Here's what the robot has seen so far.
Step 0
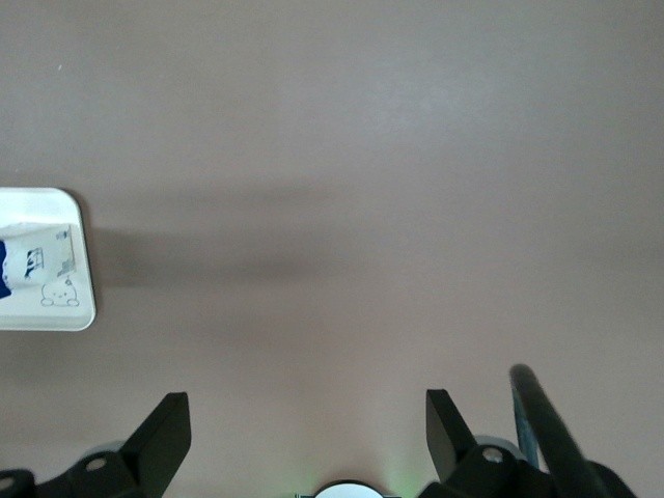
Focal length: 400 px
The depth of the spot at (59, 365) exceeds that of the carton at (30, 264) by 14 cm.
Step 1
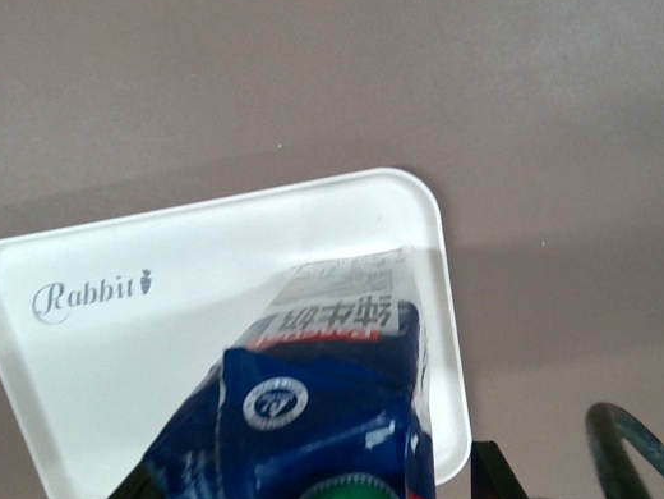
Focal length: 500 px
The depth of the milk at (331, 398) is 13 cm.
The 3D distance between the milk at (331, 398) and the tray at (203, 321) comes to 22 cm.
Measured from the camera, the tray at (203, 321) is 33 cm away.
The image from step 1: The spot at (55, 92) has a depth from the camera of 31 cm.
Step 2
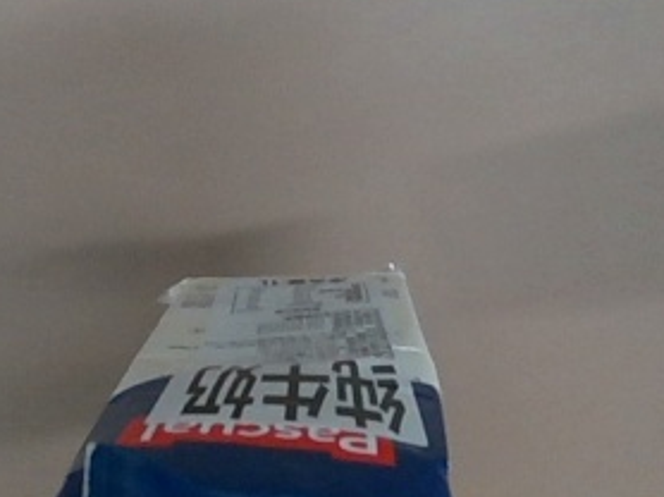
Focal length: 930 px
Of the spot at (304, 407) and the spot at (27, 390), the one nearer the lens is the spot at (304, 407).
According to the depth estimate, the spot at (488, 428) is 47 cm from the camera.
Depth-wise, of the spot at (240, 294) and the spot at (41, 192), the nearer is the spot at (240, 294).
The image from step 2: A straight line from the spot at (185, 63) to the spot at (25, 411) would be 19 cm long.
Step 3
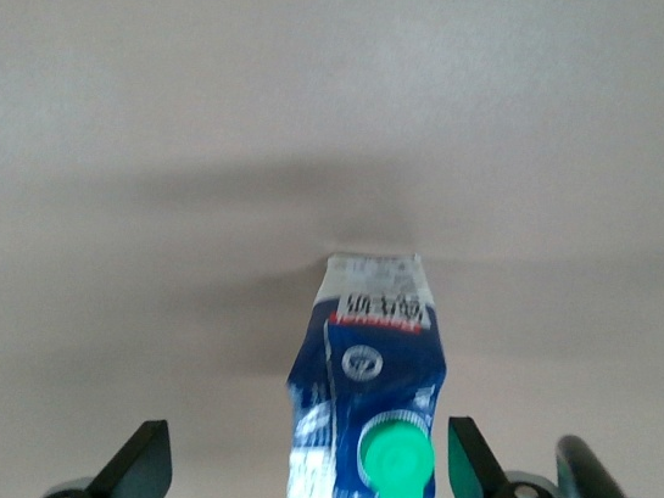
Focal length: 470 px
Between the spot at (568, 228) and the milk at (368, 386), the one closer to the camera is the milk at (368, 386).
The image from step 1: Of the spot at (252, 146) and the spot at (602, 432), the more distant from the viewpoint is the spot at (252, 146).
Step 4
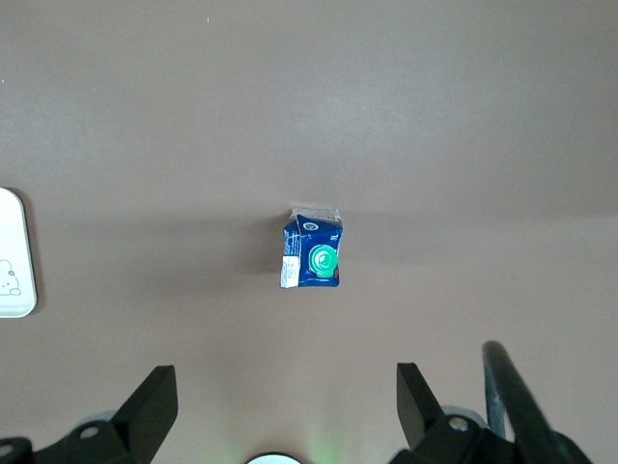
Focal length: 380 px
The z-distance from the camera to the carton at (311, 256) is 42 cm.
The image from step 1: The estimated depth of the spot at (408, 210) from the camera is 30 cm.
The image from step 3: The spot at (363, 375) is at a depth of 20 cm.
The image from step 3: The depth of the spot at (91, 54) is 35 cm.
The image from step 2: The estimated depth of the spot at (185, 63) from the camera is 41 cm.
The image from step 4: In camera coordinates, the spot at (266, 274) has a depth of 63 cm.
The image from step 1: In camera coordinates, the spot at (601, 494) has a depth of 34 cm.
